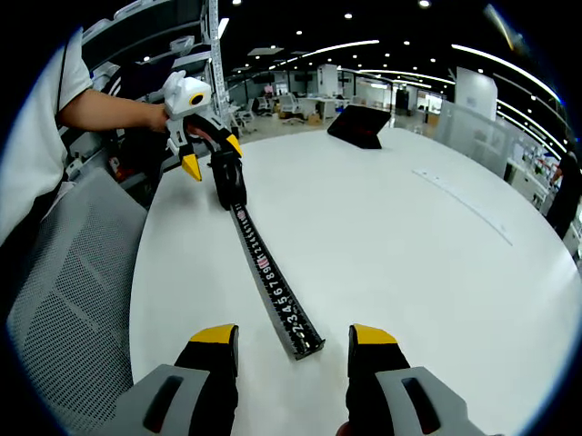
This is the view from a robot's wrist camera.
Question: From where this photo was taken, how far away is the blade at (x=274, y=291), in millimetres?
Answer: Looks like 165 millimetres.

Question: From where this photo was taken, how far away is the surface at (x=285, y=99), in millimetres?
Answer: Looks like 4079 millimetres.

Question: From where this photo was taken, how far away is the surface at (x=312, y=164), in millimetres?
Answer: Looks like 390 millimetres.

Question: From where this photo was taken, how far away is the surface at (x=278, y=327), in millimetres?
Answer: Looks like 151 millimetres.

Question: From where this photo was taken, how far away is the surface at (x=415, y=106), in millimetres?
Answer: Looks like 3978 millimetres.

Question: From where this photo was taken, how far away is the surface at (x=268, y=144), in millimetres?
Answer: Looks like 528 millimetres.

